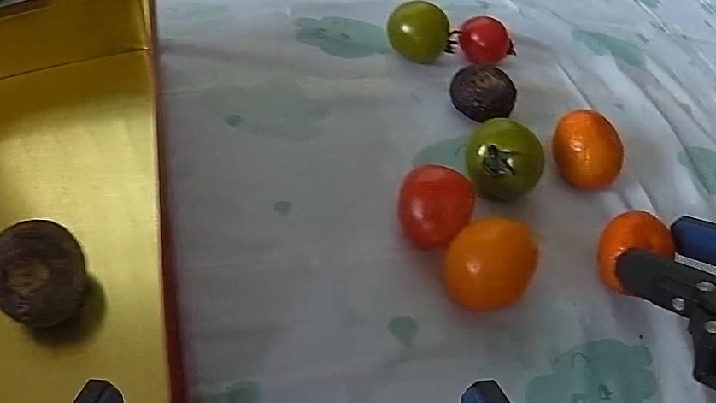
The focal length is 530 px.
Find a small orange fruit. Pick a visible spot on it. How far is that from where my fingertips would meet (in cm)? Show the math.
Where the fingertips would meet: at (290, 384), depth ≈ 13.1 cm
Small orange fruit: at (491, 258), depth ≈ 18.1 cm
Ahead = object depth − fingertip depth = 18.1 − 13.1 = 5.0 cm
Right of the fingertips ≈ 7.2 cm
Down from the fingertips ≈ -3.1 cm
Distance = √(ahead² + right² + down²) = √(5.0² + 7.2² + (-3.1)²) = 9.3 cm
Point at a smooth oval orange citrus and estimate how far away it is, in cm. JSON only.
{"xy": [634, 228], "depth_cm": 19.3}
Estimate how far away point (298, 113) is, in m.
0.259
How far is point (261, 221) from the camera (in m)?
0.221
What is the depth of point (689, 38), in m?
0.358
